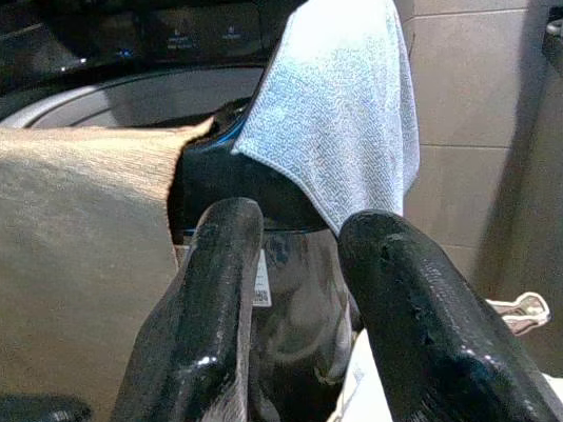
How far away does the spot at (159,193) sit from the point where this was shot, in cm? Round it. About 25 cm.
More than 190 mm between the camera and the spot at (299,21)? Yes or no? Yes.
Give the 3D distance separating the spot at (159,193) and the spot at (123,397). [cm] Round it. About 20 cm.
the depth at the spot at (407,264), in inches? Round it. About 3 in.
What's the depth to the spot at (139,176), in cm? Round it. About 26 cm.
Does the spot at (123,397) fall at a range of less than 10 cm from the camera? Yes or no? Yes.
